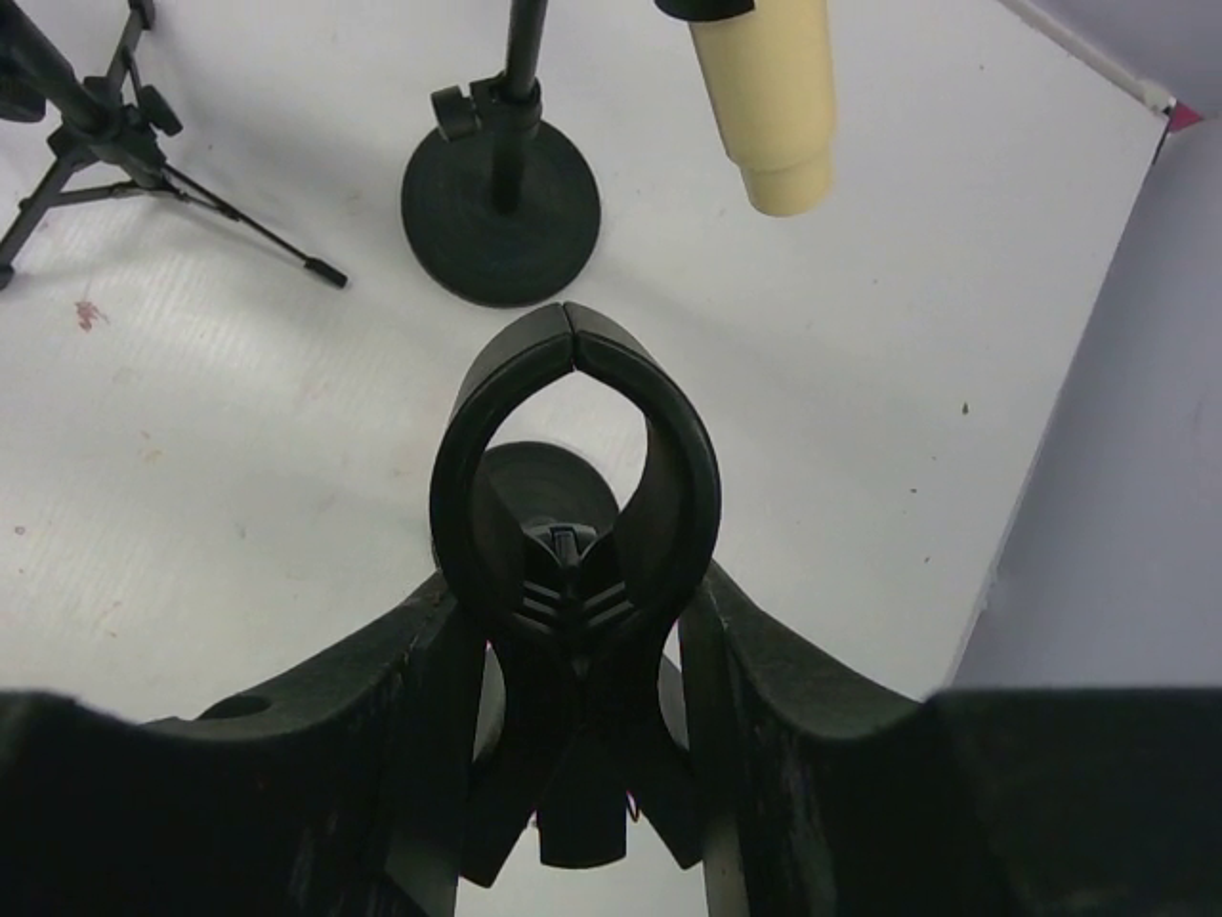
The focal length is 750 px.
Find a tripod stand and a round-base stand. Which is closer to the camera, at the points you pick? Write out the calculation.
Tripod stand: at (107, 128), depth ≈ 31.9 cm
Round-base stand: at (489, 256), depth ≈ 42.9 cm
Compare the depths: 31.9 < 42.9
Closer to the camera: tripod stand
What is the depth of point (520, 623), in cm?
11.1
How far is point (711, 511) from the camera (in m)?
0.109
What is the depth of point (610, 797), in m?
0.127
